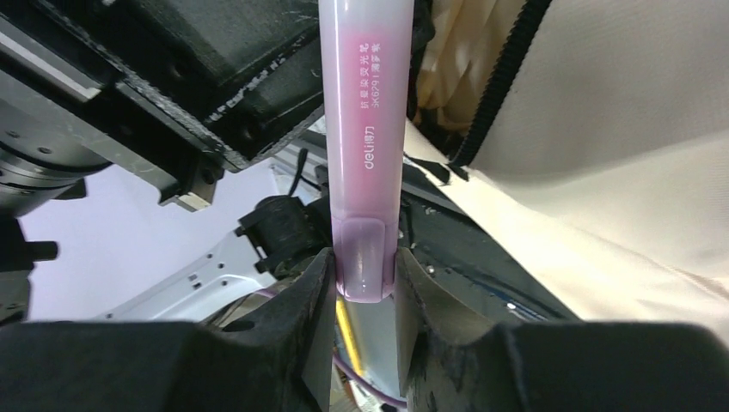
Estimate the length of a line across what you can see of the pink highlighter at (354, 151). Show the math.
Actual size: about 2.2 cm
Edges: (327, 151), (402, 151)
Size in pixels = 402 - 327 = 75 px
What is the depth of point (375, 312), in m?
0.609
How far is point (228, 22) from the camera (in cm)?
10.8
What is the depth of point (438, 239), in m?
0.381
